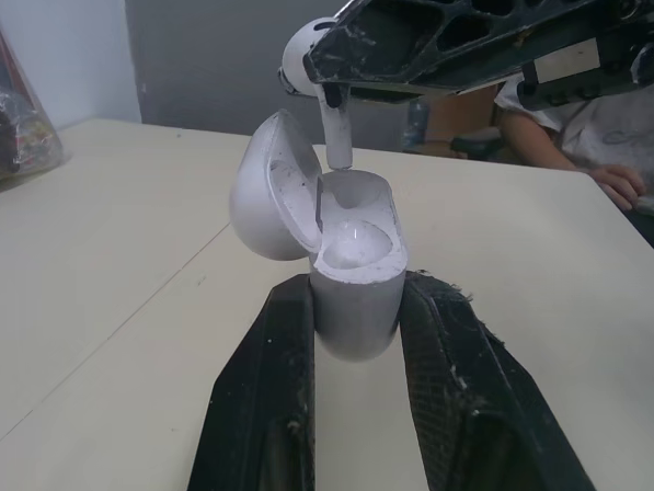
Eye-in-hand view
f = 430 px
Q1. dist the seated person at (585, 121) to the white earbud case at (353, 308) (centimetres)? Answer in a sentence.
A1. The estimated distance from the white earbud case at (353, 308) to the seated person at (585, 121) is 100 centimetres.

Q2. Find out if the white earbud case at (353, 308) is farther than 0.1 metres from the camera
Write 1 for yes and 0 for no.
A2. 0

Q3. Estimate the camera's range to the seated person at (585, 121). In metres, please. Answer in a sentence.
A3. From the viewpoint of this photo, the seated person at (585, 121) is 0.89 metres away.

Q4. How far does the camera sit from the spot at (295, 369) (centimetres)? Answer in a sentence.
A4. The range from the camera to the spot at (295, 369) is 6 centimetres.

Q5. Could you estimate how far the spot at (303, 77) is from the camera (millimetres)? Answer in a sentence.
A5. Measured from the camera, the spot at (303, 77) is 88 millimetres away.

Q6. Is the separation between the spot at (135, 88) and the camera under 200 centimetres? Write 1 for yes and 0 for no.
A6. 1

